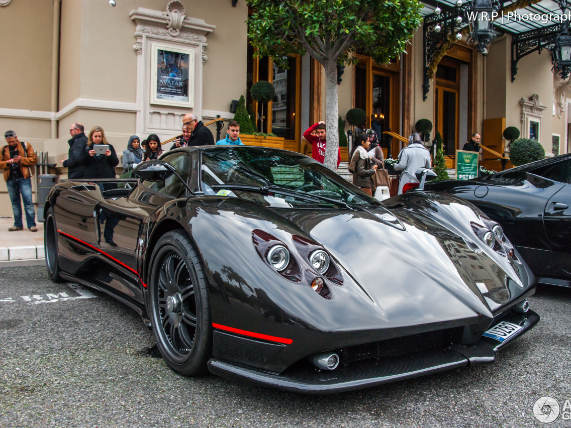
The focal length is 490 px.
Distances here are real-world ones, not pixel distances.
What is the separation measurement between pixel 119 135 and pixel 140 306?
729 cm

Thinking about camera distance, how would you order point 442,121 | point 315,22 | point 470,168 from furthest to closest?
point 442,121
point 470,168
point 315,22

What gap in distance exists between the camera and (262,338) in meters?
1.88

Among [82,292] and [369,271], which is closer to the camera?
[369,271]

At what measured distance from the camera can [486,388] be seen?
2135 mm

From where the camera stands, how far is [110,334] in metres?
2.91

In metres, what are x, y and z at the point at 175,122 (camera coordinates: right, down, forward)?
(-2.20, -1.82, 9.85)

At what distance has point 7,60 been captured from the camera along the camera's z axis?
9895 millimetres

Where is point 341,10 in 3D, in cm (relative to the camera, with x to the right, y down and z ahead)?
(81, -293, 713)

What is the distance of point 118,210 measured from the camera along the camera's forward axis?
3146mm

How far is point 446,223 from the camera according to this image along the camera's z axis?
3.01 meters

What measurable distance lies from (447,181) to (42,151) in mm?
8482

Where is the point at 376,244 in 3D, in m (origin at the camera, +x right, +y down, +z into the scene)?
(0.43, 0.15, 2.34)

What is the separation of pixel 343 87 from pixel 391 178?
10.1ft

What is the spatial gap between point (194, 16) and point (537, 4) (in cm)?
996

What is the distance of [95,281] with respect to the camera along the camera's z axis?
3.49 metres

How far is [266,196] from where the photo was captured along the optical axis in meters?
2.74

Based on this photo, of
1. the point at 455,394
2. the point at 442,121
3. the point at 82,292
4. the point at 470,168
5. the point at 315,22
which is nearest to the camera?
the point at 455,394

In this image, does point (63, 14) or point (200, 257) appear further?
point (63, 14)

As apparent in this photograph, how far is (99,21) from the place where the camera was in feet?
30.0

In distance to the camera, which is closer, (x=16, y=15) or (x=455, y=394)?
(x=455, y=394)

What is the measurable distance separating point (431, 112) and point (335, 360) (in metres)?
14.7

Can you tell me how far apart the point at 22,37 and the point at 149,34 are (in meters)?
2.75
